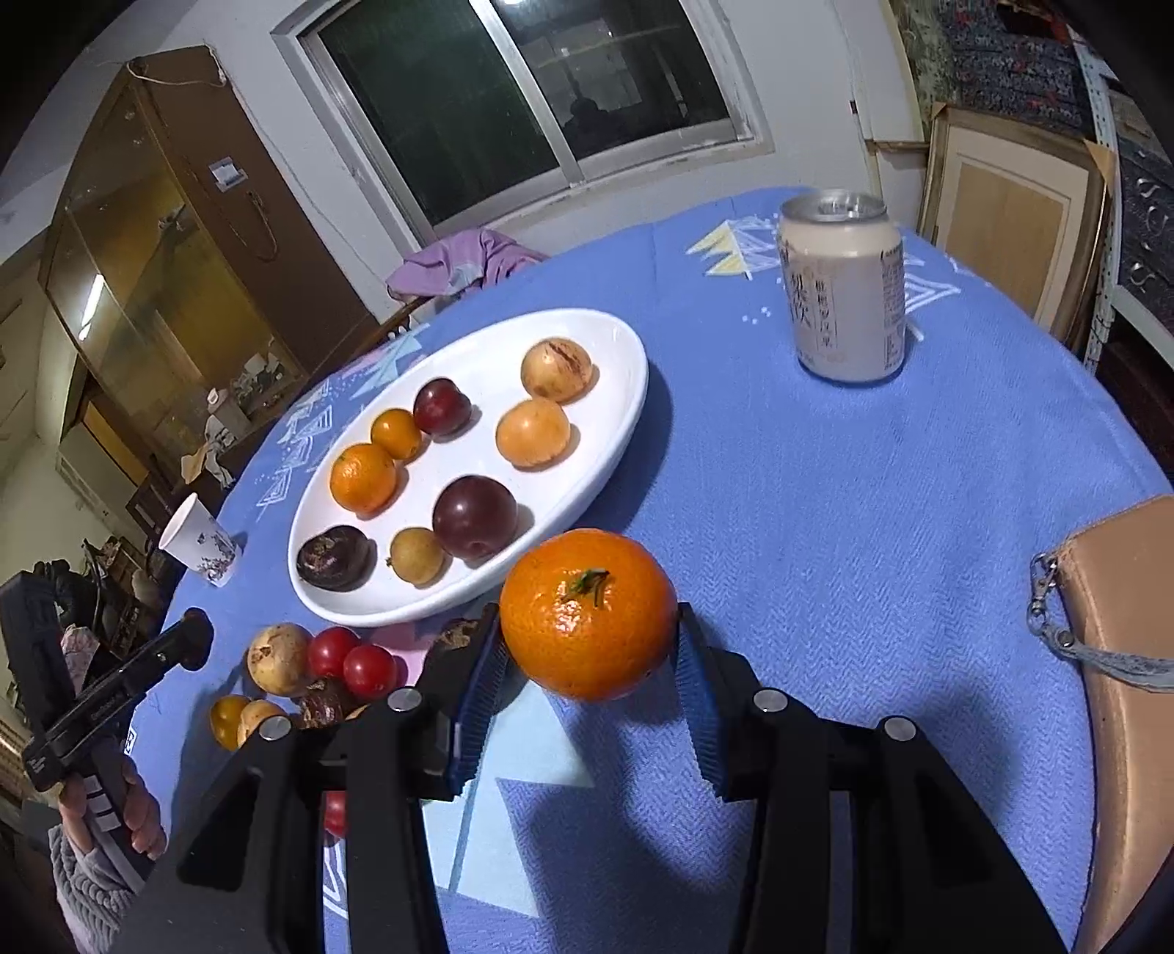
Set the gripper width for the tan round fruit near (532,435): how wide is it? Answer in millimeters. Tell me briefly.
Somewhere near 39 millimetres.
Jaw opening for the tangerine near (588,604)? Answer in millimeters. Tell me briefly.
43 millimetres wide.
